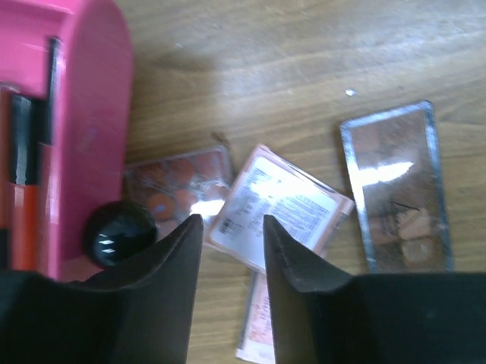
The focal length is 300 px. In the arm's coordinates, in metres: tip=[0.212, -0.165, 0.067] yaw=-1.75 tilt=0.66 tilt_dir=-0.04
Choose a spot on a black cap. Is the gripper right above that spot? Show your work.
Black cap: at (27, 109)
Going straight down, the gripper lands at: (239, 205)
Gap right in the picture ≈ -0.078 m
Gap up in the picture ≈ 0.056 m
Picture right, in the arm's axes = (cos(yaw), sin(yaw)) = (cos(-1.75), sin(-1.75)) = (-0.178, -0.984)
Picture up, in the arm's axes = (-sin(yaw), cos(yaw)) = (0.984, -0.178)
Move = gap right × picture right + gap up × picture up = -0.078 × (-0.178, -0.984) + 0.056 × (0.984, -0.178) = (0.069, 0.067) m
Goal = tip + move = (0.212, -0.165) + (0.069, 0.067) = (0.281, -0.098) m
Distance to move = √(0.069² + 0.067²) = 0.096 m
Lined up (within 0.02 m)? 0.096 ≥ 0.02, so no
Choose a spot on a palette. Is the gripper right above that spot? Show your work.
Palette: at (392, 144)
Going straight down, the gripper lands at: (239, 205)
Gap right in the picture ≈ 0.090 m
Gap up in the picture ≈ 0.037 m
Picture right, in the arm's axes = (cos(yaw), sin(yaw)) = (cos(-1.75), sin(-1.75)) = (-0.178, -0.984)
Picture up, in the arm's axes = (-sin(yaw), cos(yaw)) = (0.984, -0.178)
Move = gap right × picture right + gap up × picture up = 0.090 × (-0.178, -0.984) + 0.037 × (0.984, -0.178) = (0.020, -0.095) m
Goal = tip + move = (0.212, -0.165) + (0.020, -0.095) = (0.232, -0.260) m
Distance to move = √(0.020² + (-0.095)²) = 0.097 m
Lined up (within 0.02 m)? 0.097 ≥ 0.02, so no
